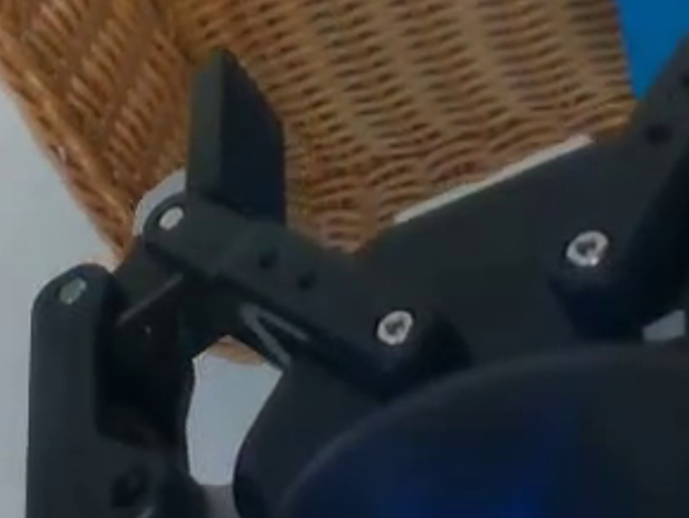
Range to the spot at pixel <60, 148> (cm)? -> 41.6 cm.
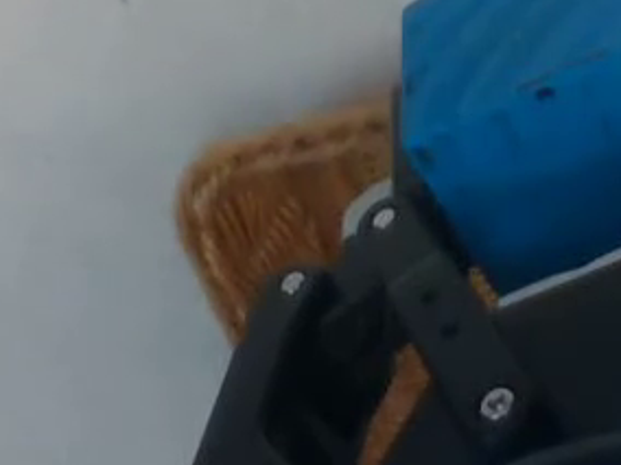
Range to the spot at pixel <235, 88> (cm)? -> 49.7 cm.
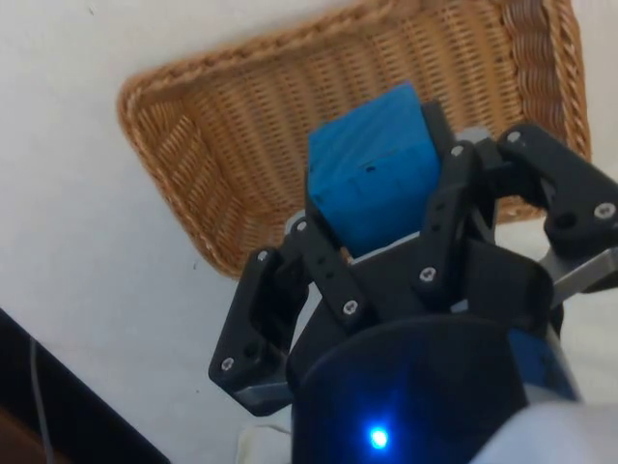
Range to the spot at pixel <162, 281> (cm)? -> 59.5 cm.
